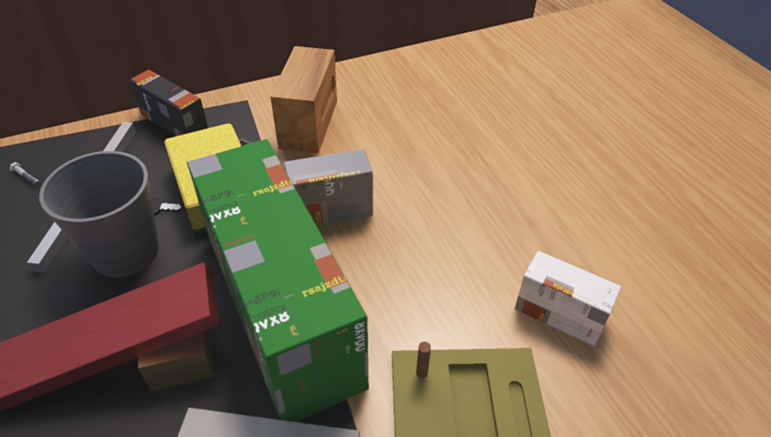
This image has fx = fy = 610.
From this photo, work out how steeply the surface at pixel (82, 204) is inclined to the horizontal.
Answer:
81°
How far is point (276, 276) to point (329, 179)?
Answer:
15.2 centimeters
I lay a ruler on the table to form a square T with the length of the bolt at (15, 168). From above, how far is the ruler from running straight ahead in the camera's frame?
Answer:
37°
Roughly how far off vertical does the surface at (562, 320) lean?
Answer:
0°
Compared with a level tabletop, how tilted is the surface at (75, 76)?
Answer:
90°
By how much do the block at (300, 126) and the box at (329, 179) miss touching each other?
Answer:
7.3 centimeters
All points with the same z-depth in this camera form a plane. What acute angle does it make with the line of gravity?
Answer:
47°
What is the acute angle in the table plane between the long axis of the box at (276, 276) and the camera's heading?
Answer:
27°
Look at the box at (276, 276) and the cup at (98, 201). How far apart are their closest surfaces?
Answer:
3.4 centimeters
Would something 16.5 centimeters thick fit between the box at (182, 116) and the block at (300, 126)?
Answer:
no
